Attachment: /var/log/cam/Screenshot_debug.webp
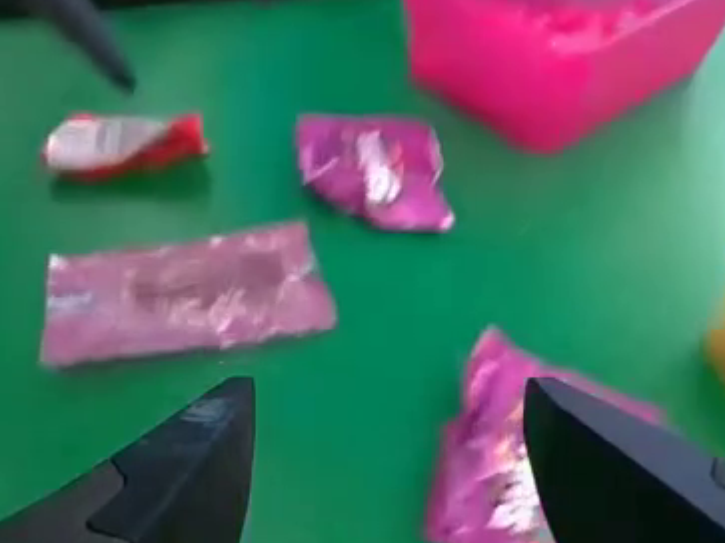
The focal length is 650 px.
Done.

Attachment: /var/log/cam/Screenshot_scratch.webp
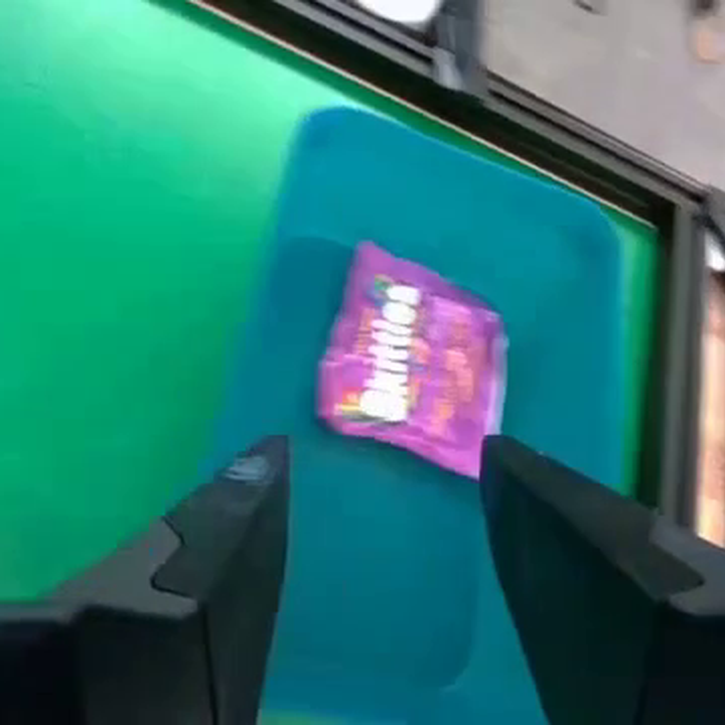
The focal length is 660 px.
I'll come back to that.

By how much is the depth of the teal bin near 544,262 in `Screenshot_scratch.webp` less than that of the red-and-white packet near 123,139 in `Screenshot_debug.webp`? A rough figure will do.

43 millimeters

